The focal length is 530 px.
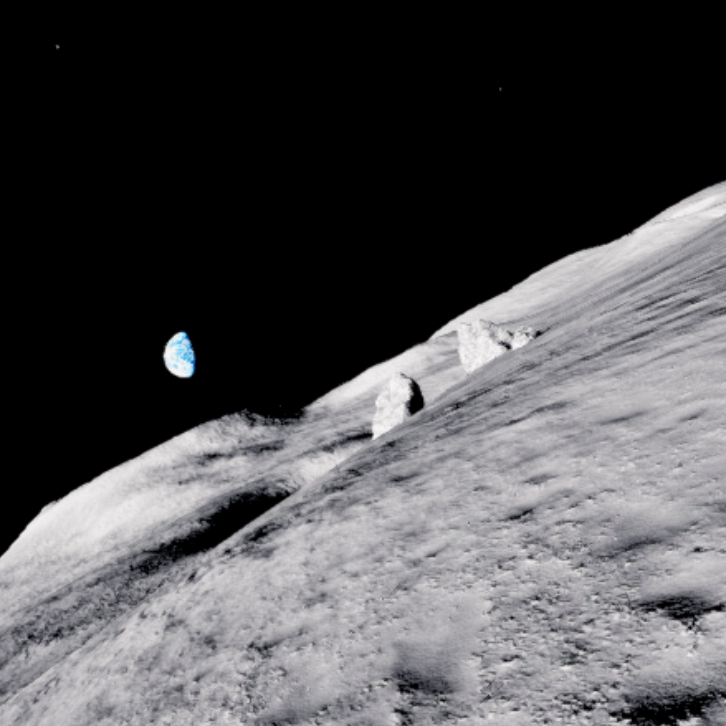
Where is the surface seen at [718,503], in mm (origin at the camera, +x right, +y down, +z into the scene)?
(3490, 1394, 5358)

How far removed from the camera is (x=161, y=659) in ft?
33.4

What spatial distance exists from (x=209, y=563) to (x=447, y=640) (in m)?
16.9

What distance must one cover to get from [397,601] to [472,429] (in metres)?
8.26

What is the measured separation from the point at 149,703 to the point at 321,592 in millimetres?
3107

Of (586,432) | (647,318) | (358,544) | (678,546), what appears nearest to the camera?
(678,546)

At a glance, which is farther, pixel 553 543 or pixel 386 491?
pixel 386 491

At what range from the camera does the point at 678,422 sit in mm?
7704

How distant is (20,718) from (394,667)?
1234 cm

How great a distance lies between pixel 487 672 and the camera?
4.74 m

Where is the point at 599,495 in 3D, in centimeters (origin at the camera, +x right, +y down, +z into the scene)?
(298, 169, 684)

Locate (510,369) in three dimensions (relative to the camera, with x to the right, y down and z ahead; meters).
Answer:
(6.77, 0.35, 24.81)

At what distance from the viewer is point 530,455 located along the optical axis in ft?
32.0

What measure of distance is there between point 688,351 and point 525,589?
23.8 feet

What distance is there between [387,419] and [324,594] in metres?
48.6

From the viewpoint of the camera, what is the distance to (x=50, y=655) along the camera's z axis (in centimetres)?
6987

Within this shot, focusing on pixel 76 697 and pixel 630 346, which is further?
pixel 630 346

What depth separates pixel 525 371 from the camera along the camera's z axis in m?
20.3

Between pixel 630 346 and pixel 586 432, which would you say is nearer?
pixel 586 432

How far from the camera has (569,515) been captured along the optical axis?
6.77 m

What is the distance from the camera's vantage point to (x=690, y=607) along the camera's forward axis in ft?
13.9

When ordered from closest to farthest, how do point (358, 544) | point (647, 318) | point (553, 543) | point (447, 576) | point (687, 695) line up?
point (687, 695), point (553, 543), point (447, 576), point (358, 544), point (647, 318)

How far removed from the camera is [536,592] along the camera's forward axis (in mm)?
5544
